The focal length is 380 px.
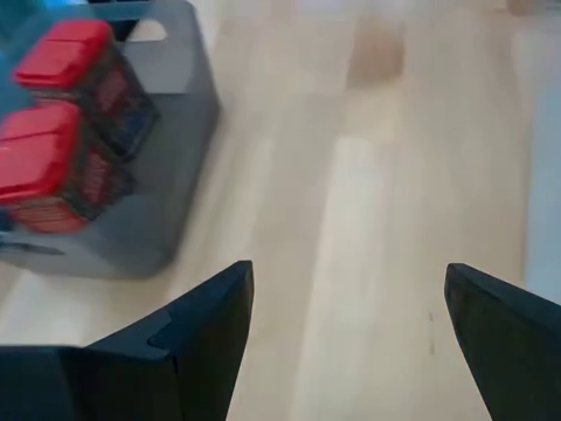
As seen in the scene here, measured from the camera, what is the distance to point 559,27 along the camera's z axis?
0.321m

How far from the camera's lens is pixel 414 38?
344 millimetres

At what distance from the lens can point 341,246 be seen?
0.825 ft

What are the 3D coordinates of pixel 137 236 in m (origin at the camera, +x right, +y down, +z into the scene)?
(-0.082, 0.015, 0.224)

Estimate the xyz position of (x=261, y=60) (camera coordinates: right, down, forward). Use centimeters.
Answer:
(-1.8, -14.3, 36.3)

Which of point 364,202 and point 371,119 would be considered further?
point 371,119

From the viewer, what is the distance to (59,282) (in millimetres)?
276

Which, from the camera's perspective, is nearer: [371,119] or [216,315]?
[216,315]

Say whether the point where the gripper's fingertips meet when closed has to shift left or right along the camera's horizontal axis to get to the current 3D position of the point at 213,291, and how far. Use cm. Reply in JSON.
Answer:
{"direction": "left", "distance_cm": 3.2}

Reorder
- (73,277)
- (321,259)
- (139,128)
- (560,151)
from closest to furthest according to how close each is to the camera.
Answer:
(560,151), (321,259), (73,277), (139,128)

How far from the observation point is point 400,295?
228 millimetres

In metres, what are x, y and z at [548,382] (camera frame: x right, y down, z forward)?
(0.047, 0.030, 0.062)

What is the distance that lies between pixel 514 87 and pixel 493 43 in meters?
0.056

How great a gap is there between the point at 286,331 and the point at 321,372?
0.032 m

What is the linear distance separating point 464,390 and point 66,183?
24.7 centimetres

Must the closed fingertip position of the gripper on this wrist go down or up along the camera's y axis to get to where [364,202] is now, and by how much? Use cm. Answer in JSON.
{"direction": "up", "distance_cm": 2.6}

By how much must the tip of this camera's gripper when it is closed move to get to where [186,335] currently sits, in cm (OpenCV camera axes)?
(-3.4, 0.1, -4.3)

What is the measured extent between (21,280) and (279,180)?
0.199 m

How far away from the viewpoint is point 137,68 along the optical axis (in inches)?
13.24

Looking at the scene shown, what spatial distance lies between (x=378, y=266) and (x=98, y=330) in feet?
0.611

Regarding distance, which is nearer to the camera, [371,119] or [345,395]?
[345,395]

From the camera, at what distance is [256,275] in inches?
9.93

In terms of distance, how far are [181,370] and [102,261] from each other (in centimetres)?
18.8

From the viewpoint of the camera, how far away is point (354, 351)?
0.217m

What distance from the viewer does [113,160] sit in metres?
0.274

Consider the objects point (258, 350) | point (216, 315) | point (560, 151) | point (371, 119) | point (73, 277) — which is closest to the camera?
point (216, 315)

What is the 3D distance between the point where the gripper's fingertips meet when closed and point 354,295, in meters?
0.133
